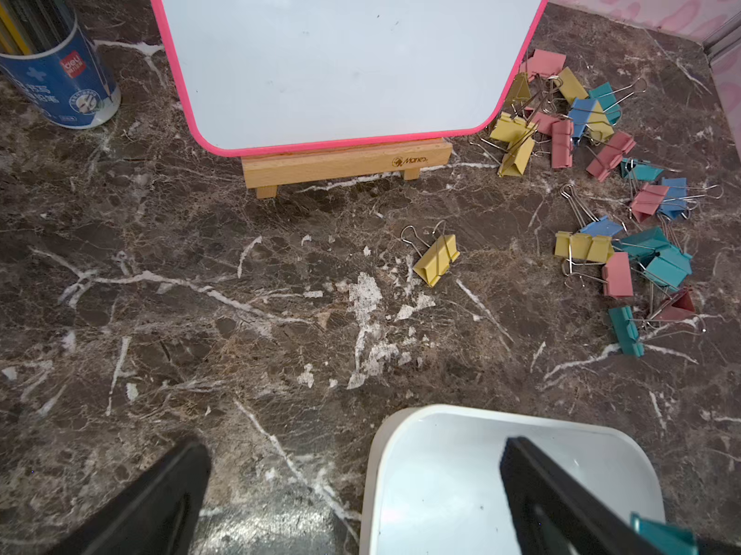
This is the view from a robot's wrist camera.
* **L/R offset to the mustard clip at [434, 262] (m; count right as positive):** 0.079
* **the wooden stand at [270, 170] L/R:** left
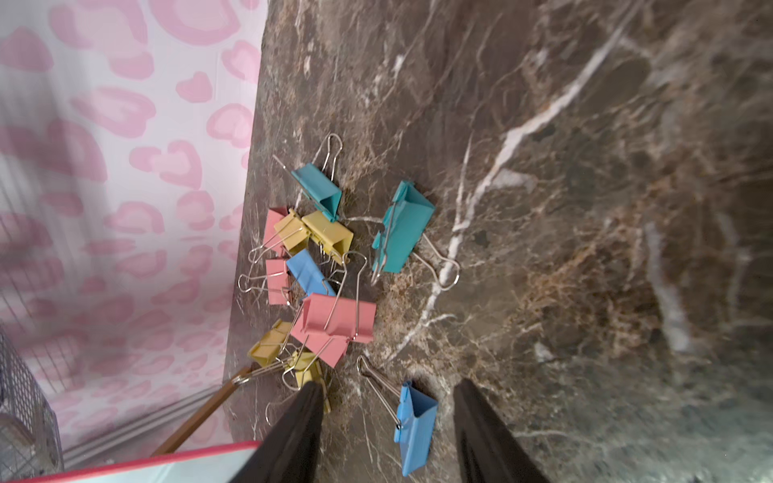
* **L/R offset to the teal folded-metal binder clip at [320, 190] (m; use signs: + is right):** -0.052
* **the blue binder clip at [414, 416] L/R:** right
